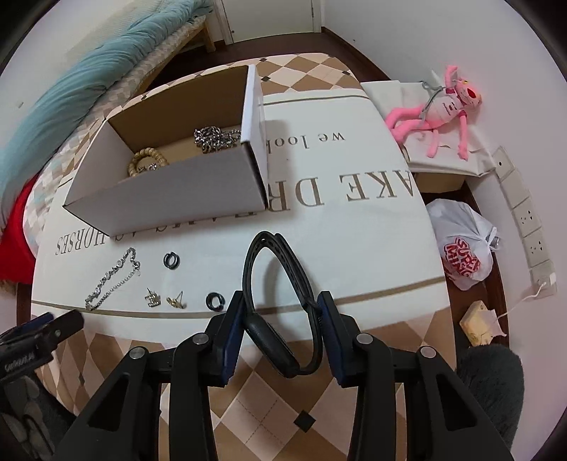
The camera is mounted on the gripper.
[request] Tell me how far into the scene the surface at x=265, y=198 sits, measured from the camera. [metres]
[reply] 0.157m
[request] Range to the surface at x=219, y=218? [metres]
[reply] 0.171m
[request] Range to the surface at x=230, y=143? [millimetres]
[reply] 199mm
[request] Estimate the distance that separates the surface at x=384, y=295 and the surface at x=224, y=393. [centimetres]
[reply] 13.1cm
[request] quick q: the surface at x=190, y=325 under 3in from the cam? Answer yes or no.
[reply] no
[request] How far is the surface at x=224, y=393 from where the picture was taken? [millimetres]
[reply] 122mm
